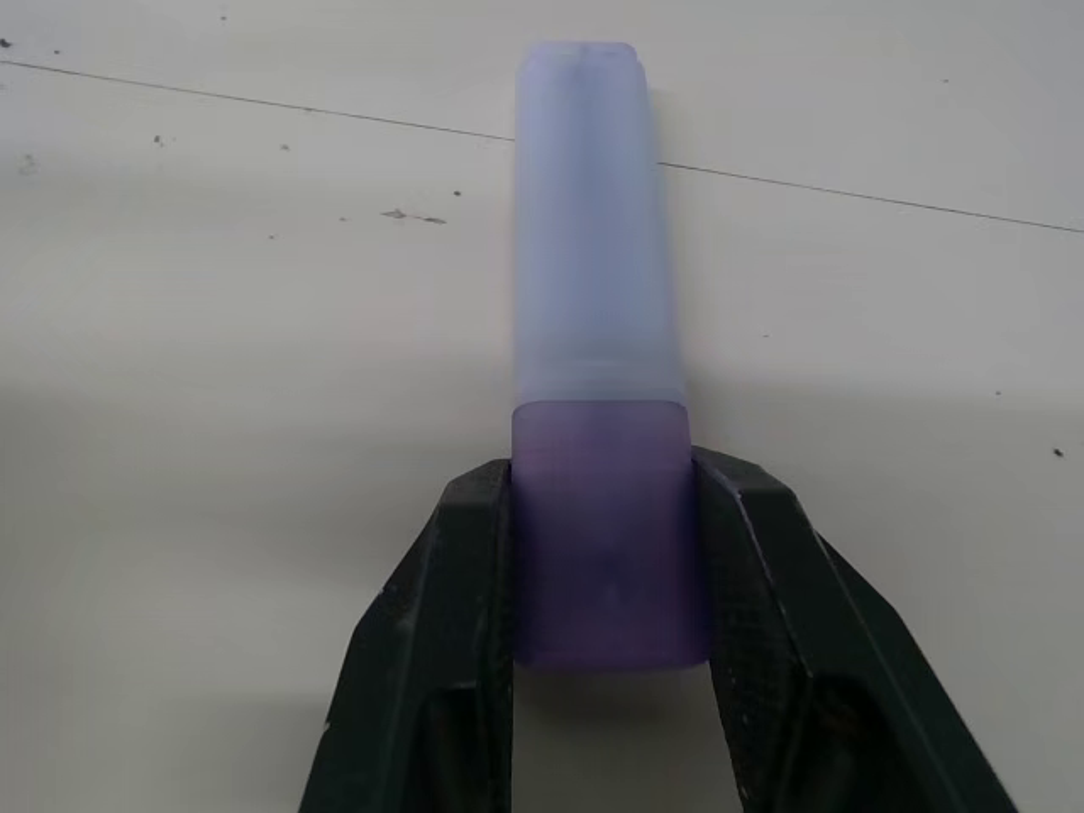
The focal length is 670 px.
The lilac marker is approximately 2.4 cm in width.
